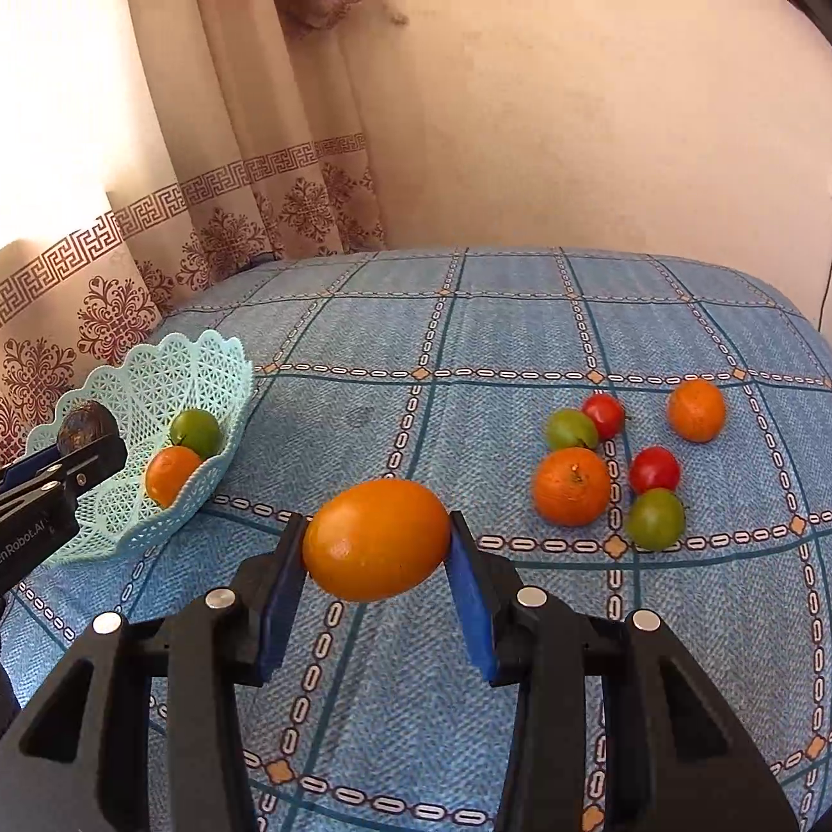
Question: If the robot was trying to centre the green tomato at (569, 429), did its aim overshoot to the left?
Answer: Yes

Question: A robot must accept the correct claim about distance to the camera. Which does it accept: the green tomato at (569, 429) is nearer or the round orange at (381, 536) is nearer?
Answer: The round orange is nearer

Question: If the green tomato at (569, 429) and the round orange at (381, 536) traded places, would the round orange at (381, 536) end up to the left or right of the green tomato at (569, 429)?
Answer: Right

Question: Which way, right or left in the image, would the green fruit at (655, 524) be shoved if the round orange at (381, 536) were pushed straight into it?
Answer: Right

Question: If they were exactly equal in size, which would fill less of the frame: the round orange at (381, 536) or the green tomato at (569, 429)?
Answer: The green tomato

